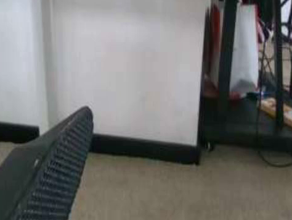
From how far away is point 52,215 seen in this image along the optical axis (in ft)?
0.30

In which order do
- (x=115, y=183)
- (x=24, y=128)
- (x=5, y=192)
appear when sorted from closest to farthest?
1. (x=5, y=192)
2. (x=115, y=183)
3. (x=24, y=128)

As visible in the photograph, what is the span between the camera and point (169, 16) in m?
0.84

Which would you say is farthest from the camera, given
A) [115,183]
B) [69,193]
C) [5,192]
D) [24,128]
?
[24,128]

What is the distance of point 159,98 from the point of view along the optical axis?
910mm

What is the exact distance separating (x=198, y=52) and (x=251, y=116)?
1.107ft

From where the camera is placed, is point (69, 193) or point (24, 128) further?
point (24, 128)

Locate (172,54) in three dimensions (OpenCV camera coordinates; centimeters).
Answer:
(7.8, -11.9, 86.7)

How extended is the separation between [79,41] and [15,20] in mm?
191

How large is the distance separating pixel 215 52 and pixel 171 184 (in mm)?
447

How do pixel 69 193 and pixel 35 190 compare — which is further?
pixel 69 193

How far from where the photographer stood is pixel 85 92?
941 mm

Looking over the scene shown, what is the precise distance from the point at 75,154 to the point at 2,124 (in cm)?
99.9

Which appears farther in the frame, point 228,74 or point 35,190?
point 228,74

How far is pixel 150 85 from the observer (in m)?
0.90

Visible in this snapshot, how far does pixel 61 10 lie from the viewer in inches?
34.80

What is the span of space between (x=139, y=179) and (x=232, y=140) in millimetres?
322

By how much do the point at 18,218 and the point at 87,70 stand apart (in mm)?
863

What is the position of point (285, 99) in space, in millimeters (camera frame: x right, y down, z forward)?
(592, -31, 1207)

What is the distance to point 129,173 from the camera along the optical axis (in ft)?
2.96

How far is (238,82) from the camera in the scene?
1.06 metres

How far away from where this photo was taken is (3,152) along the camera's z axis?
97.3cm

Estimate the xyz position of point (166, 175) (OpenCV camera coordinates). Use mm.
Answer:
(64, 144, 900)
